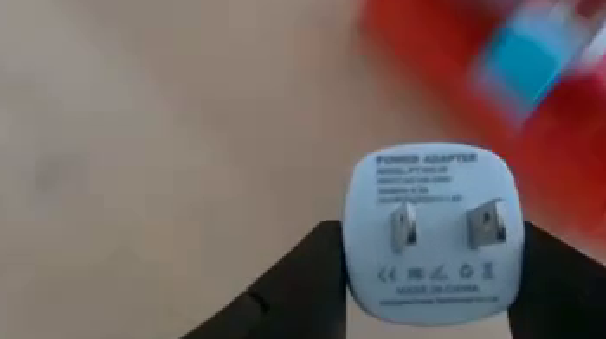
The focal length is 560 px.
Q1. Determine whether the small white power adapter is wider than 50 millimetres. Return a boolean.
A1. False

Q2. What's the camera's distance to the small white power adapter? [millimetres] No need to be exact.
A2. 91

